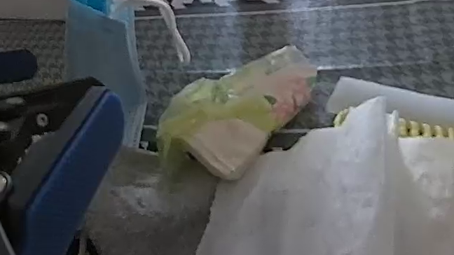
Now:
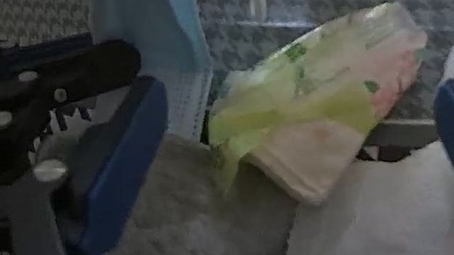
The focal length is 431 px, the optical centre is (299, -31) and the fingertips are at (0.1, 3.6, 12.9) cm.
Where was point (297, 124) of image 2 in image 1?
[215, 119]
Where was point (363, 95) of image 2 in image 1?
[264, 105]
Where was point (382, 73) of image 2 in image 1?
[278, 91]
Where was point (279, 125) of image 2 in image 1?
[202, 119]
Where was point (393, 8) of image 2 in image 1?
[290, 49]
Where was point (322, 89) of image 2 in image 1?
[234, 99]
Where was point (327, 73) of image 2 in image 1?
[238, 89]
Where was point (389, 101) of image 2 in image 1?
[287, 113]
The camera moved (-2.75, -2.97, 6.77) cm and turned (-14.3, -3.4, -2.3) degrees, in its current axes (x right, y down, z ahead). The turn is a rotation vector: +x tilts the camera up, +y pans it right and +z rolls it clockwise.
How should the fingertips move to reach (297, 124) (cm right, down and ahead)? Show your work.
In image 1: (215, 119)
Lens distortion: large, but it has little effect on this depth
Corrected for the turn = (215, 119) rotated by (14.3, 3.4, 2.3) degrees = (241, 2)
Disparity in y = 2 - 124 = -122 px
Pixels from centre = 2 - (-31) = 33 px
Depth = (focal length · move down - pixels from centre · move ahead) / disparity = (431 · (-2.97) - 33 · 6.77) / (-122) = (-1280.07 - 223.41) / (-122) = -1503.48 / (-122) = 12.3 cm
Right of the camera ≈ -0.1 cm
Down from the camera ≈ 4.6 cm
Offset = (right, down, depth) - fingertips = (-0.1, 4.6, 12.3) - (0.1, 3.6, 12.9) = (-0.2, 1.0, -0.6) cm
Between the fingers? yes
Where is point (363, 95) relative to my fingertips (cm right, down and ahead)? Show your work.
In image 1: (264, 105)
Lens distortion: small
Corrected for the turn = (264, 105) rotated by (14.3, 3.4, 2.3) degrees = (288, -8)
Disparity in y = -8 - 95 = -103 px
Pixels from centre = -8 - (-31) = 23 px
Depth = (focal length · move down - pixels from centre · move ahead) / disparity = (431 · (-2.97) - 23 · 6.77) / (-103) = (-1280.07 - 155.71) / (-103) = -1435.78 / (-103) = 13.9 cm
Right of the camera = (x - centre x) · depth / focal length = (363 - 299) · 13.9 / 431 = 2.1 cm
Down from the camera = (y - centre y) · depth / focal length = (95 - (-31)) · 13.9 / 431 = 4.1 cm
Offset = (right, down, depth) - fingertips = (2.1, 4.1, 13.9) - (0.1, 3.6, 12.9) = (2.0, 0.5, 1.0) cm
Between the fingers? maybe
